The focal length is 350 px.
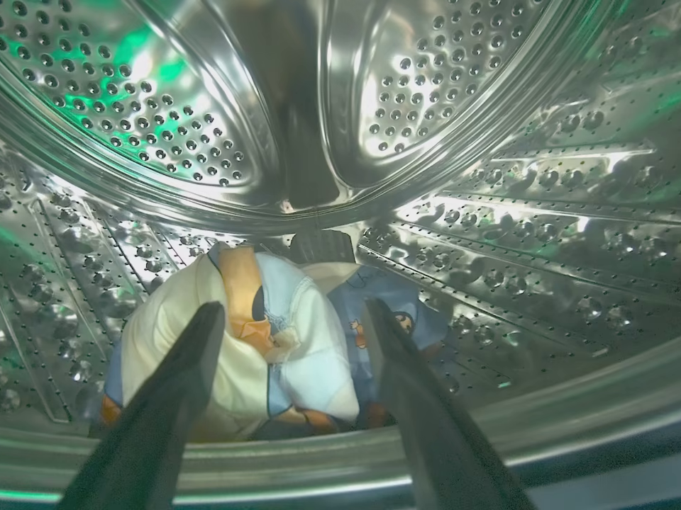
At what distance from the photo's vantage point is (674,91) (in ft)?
0.690

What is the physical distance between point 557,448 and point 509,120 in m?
0.239

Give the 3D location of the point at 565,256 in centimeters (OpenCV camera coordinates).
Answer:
(14.4, 0.1, 23.6)

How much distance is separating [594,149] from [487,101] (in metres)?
0.082

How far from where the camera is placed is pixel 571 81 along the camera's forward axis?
25.1cm

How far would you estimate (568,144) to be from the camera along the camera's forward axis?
0.253 metres

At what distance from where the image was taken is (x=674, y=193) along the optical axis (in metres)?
0.203

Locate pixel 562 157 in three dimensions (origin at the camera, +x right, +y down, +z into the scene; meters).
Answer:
(0.156, -0.069, 0.255)

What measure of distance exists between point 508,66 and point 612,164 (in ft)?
0.330

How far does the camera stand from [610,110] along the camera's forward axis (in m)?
0.235

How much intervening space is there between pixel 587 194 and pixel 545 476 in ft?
0.629

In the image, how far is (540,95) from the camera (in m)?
0.263

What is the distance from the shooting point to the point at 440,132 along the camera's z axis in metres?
0.295

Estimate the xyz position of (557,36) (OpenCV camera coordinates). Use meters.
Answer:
(0.151, -0.152, 0.243)

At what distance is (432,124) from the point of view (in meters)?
0.292

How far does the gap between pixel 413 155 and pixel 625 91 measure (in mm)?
143

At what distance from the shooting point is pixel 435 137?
297mm
